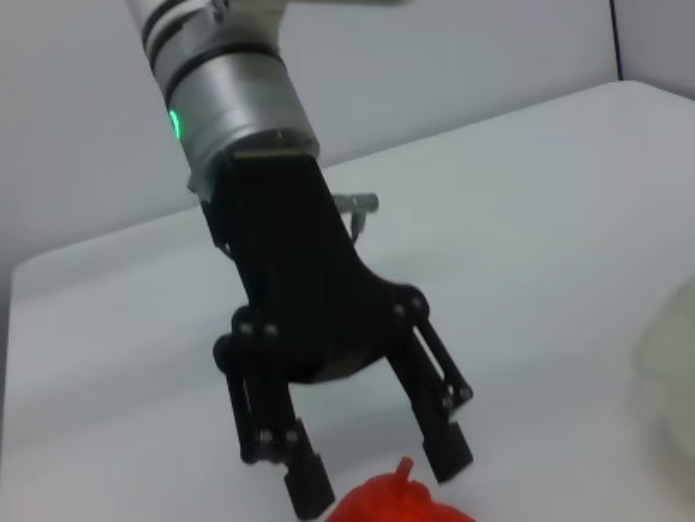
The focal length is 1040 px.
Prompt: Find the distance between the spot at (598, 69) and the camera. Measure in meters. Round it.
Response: The camera is separated from the spot at (598, 69) by 1.00m.

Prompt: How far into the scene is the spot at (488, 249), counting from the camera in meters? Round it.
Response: The distance from the camera to the spot at (488, 249) comes out to 0.73m.

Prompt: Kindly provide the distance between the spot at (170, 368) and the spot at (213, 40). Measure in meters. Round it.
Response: The straight-line distance between the spot at (170, 368) and the spot at (213, 40) is 0.28m.

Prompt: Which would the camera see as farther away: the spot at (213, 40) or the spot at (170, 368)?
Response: Between the spot at (213, 40) and the spot at (170, 368), the greater distance from the camera belongs to the spot at (170, 368).

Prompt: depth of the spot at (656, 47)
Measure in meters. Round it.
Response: The distance from the camera to the spot at (656, 47) is 0.94m.

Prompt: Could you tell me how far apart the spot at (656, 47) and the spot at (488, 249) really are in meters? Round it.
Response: A straight line from the spot at (656, 47) to the spot at (488, 249) would be 0.34m long.

